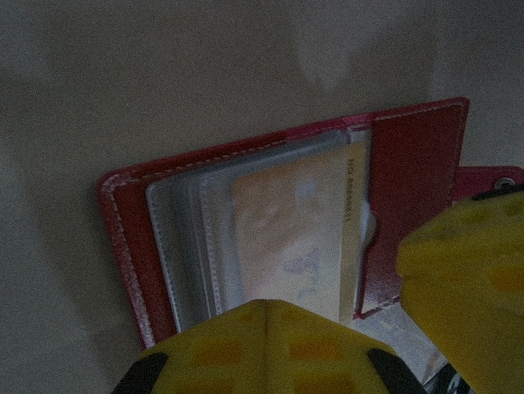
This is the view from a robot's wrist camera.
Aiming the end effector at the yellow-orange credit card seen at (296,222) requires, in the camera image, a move up.
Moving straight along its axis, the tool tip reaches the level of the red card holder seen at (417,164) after 6.7 centimeters.
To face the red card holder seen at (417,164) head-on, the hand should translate 6.8 centimeters to the right and 2.2 centimeters up.
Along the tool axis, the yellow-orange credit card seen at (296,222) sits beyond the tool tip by 2.2 centimeters.
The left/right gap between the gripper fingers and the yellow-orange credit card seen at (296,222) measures 0.9 centimeters to the right.
